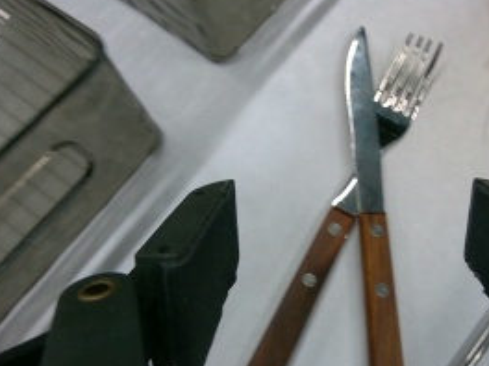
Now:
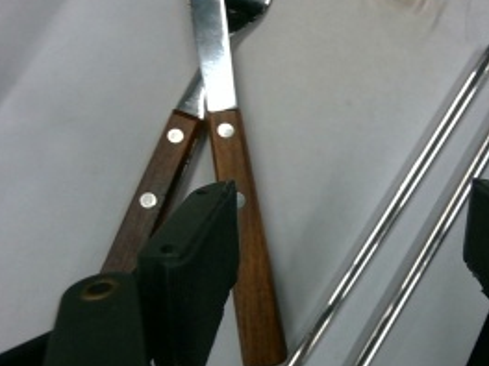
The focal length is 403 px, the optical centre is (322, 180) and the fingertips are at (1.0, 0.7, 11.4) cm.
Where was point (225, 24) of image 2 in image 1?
[376, 139]
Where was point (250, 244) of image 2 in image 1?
[390, 329]
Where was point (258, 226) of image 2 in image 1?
[395, 314]
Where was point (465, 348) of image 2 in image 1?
out of view
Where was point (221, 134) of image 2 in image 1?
[372, 232]
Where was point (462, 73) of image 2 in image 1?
out of view
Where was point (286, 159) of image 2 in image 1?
[416, 258]
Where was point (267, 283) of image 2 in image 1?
[400, 364]
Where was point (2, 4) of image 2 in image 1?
[200, 100]
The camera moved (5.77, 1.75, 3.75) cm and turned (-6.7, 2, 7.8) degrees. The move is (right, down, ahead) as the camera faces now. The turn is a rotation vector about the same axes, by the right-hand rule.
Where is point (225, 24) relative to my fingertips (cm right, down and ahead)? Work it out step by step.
In image 1: (376, 139)
Lens distortion: small
Corrected for the turn = (376, 139) rotated by (6.7, -2, -7.8) degrees = (353, 85)
Shift in x = 353 - 225 = 128 px
Pixels from centre = 353 - 322 = 31 px
Depth = (focal length × move right - pixels from centre × move ahead) / shift = (403 × 5.77 - 31 × 3.75) / 128 = (2325.31 - 116.25) / 128 = 2209.06 / 128 = 17.3 cm
Right of the camera = (x - centre x) × depth / focal length = (225 - 322) × 17.3 / 403 = -4.2 cm
Down from the camera = (y - centre y) × depth / focal length = (24 - 180) × 17.3 / 403 = -6.7 cm
From the fingertips = (right, down, depth) - fingertips = (-4.2, -6.7, 17.3) - (1.0, 0.7, 11.4) = (-5.2, -7.4, 5.9) cm
Is that point where the fingertips would close? no
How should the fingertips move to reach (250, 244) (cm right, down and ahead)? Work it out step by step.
In image 1: (390, 329)
Lens distortion: small
Corrected for the turn = (390, 329) rotated by (6.7, -2, -7.8) degrees = (389, 268)
Shift in x = 389 - 250 = 139 px
Pixels from centre = 389 - 322 = 67 px
Depth = (focal length × move right - pixels from centre × move ahead) / shift = (403 × 5.77 - 67 × 3.75) / 139 = (2325.31 - 251.25) / 139 = 2074.06 / 139 = 14.9 cm
Right of the camera = (x - centre x) × depth / focal length = (250 - 322) × 14.9 / 403 = -2.7 cm
Down from the camera = (y - centre y) × depth / focal length = (244 - 180) × 14.9 / 403 = 2.4 cm
From the fingertips = (right, down, depth) - fingertips = (-2.7, 2.4, 14.9) - (1.0, 0.7, 11.4) = (-3.7, 1.7, 3.5) cm
Is that point where the fingertips would close? no
